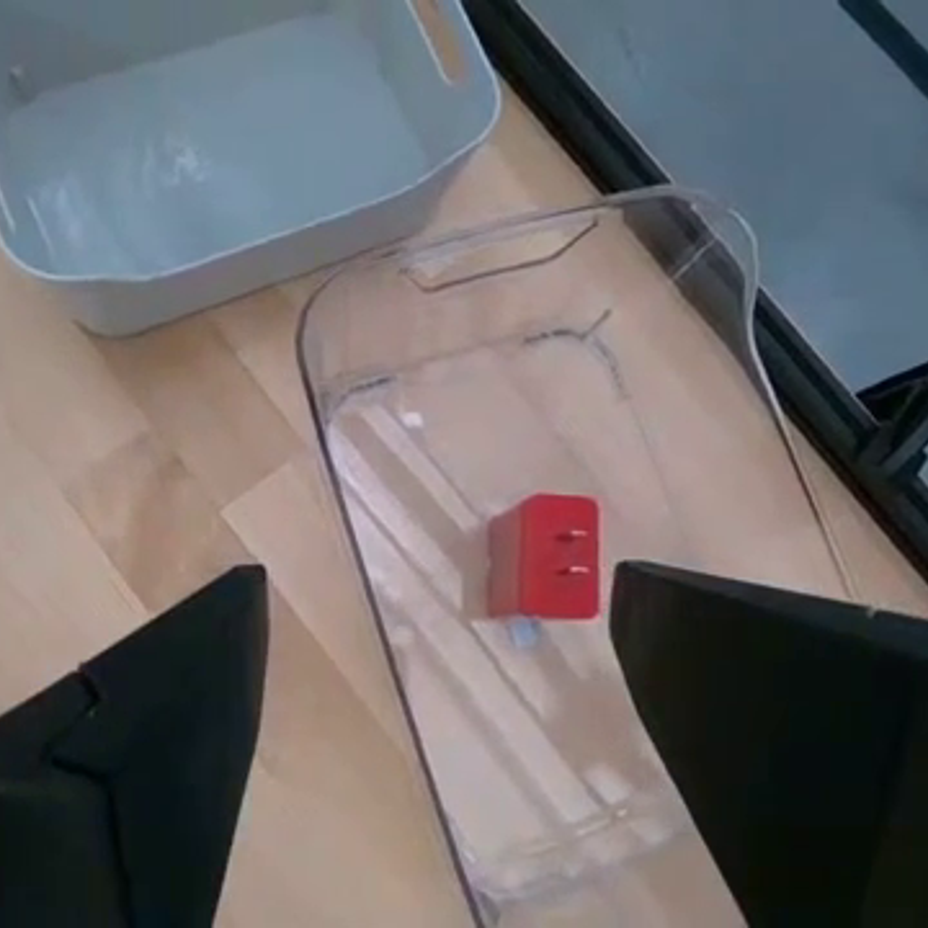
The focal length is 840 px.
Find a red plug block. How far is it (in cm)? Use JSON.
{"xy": [545, 532], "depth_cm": 31.5}
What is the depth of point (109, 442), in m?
0.36
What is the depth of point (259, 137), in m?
0.39
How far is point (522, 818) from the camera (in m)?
0.35
